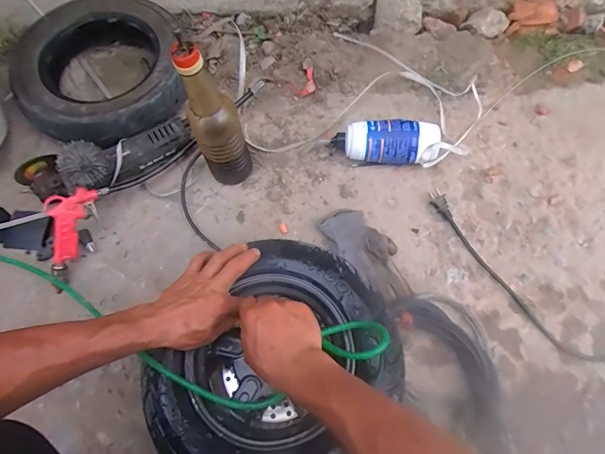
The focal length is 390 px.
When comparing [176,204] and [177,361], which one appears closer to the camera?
[177,361]

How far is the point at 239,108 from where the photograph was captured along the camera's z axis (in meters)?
0.748

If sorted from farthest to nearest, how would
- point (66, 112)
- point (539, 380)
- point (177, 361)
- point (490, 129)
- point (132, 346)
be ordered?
point (490, 129) > point (66, 112) > point (539, 380) > point (177, 361) > point (132, 346)

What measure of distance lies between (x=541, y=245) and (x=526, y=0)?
0.550 meters

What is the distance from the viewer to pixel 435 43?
0.805 meters

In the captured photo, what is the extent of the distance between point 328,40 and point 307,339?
2.101 feet

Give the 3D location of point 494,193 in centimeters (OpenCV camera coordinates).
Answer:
(34.1, -5.9, 70.6)

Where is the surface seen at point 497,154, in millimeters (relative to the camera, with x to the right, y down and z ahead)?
(358, -134, 727)

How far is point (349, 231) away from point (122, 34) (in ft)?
2.061

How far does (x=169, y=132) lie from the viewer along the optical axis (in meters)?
0.695

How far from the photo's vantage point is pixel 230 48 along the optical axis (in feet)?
2.762

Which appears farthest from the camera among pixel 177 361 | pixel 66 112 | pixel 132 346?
pixel 66 112

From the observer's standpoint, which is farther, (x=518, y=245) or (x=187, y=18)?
(x=187, y=18)

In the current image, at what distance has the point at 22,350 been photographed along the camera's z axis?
38.1cm

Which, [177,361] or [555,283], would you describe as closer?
[177,361]

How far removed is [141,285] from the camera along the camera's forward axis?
2.129ft

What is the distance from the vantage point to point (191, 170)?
2.297 feet

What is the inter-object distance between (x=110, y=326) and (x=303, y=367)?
0.225 metres

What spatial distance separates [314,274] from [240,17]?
0.625m

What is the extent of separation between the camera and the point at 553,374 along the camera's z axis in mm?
603

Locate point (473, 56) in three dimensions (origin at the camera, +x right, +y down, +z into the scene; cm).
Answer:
(34.1, -34.1, 79.0)

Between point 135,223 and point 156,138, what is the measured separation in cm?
15.6

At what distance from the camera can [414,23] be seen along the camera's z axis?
0.831 metres
